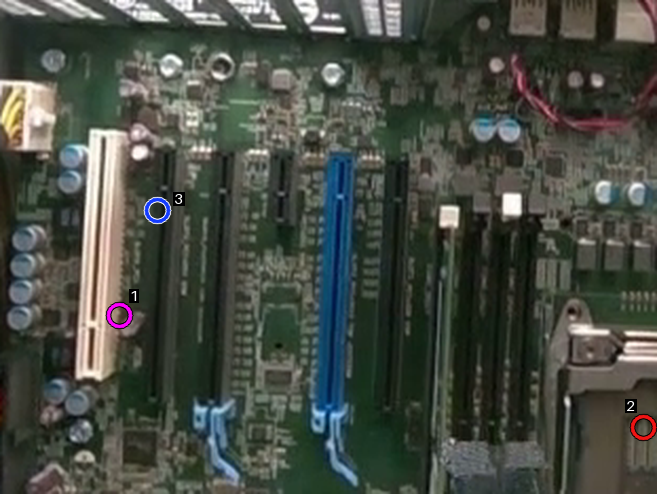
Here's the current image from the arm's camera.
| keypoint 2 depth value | 0.304 m. |
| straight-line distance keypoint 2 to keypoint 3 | 0.194 m. |
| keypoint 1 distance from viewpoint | 0.319 m. |
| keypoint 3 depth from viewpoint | 0.306 m. |
